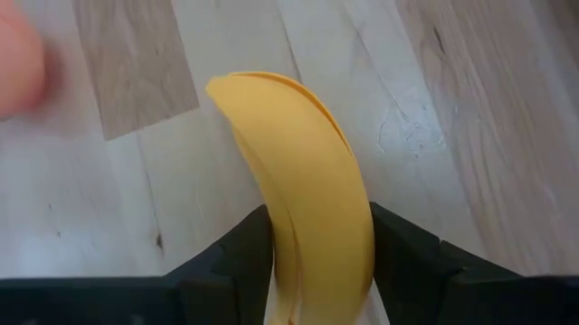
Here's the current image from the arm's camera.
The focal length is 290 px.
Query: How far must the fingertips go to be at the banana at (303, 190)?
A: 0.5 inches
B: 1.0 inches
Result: B: 1.0 inches
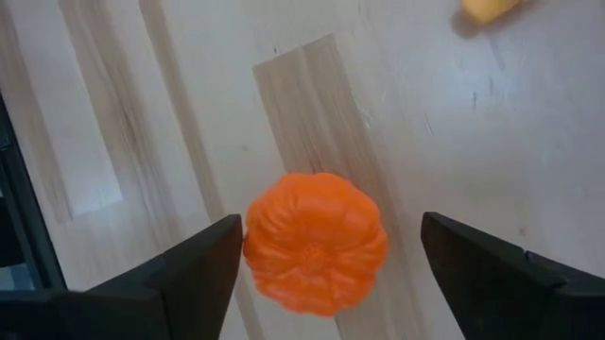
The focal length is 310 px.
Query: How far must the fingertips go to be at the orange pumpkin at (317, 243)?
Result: 0.5 inches
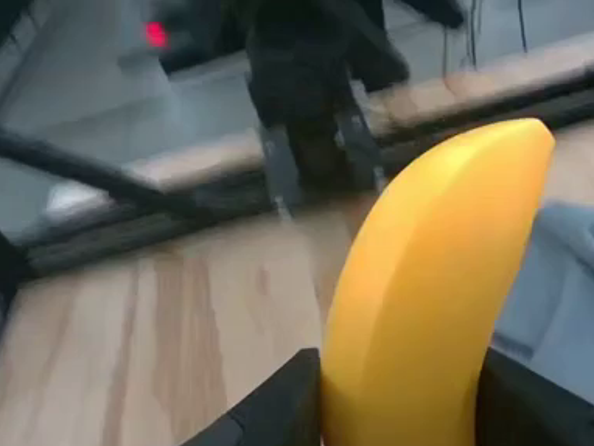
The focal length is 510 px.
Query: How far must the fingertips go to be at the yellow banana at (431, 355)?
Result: 0.9 inches
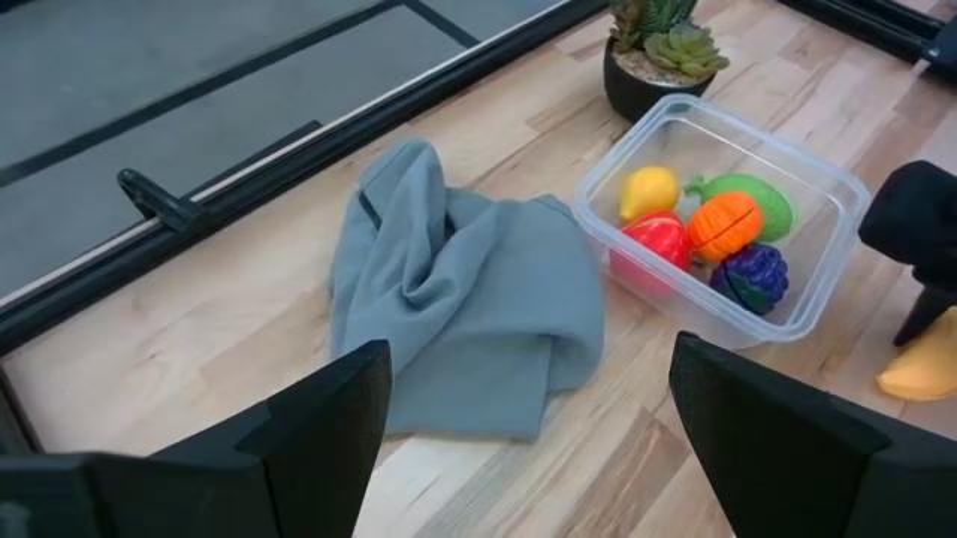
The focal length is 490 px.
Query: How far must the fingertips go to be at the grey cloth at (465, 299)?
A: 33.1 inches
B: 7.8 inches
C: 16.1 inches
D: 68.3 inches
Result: B: 7.8 inches
